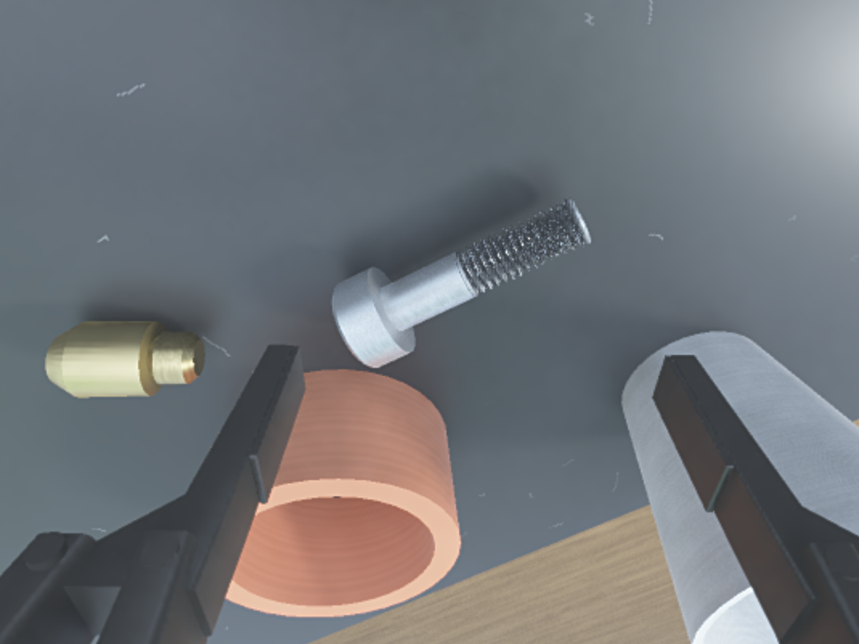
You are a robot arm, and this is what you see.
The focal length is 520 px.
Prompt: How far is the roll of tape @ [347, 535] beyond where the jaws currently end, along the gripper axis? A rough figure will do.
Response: Roughly 5 centimeters

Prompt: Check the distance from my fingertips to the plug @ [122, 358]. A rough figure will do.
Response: Roughly 12 centimeters

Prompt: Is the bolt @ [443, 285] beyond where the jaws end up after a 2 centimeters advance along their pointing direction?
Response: Yes

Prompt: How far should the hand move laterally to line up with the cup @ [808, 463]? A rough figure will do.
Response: 10 centimeters right

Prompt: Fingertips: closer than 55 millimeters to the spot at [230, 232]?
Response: No

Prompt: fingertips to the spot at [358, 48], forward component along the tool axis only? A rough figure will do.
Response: Roughly 6 centimeters

